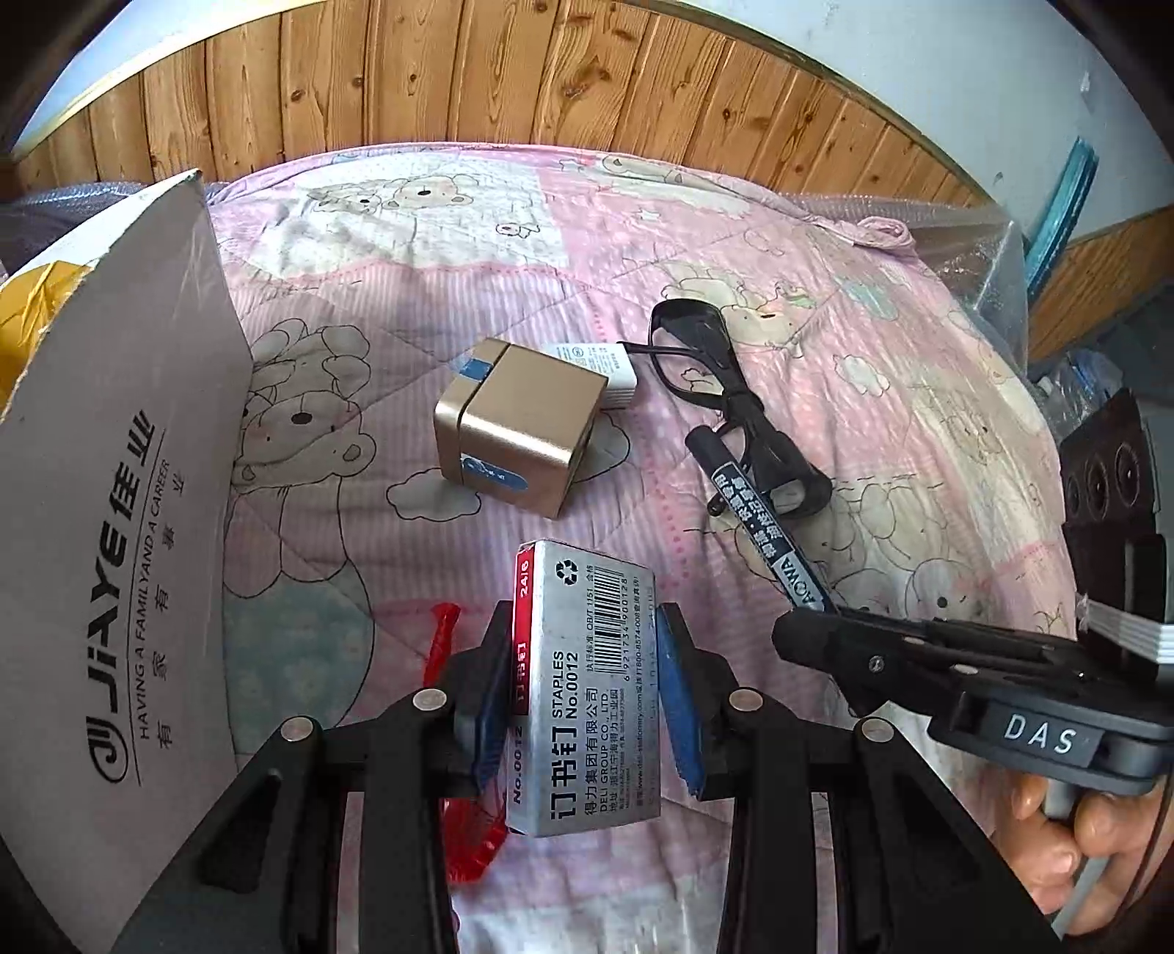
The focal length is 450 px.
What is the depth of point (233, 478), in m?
0.161
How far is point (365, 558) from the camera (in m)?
0.160
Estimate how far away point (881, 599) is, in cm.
19.8
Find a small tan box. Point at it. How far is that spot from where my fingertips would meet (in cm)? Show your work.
Where the fingertips would meet: at (585, 615), depth ≈ 13.1 cm
Small tan box: at (515, 419), depth ≈ 15.2 cm
Ahead = object depth − fingertip depth = 15.2 − 13.1 = 2.1 cm
Right of the fingertips ≈ -2.4 cm
Down from the fingertips ≈ -6.2 cm
Straight-line distance = √(ahead² + right² + down²) = √(2.1² + (-2.4)² + (-6.2)²) = 7.0 cm
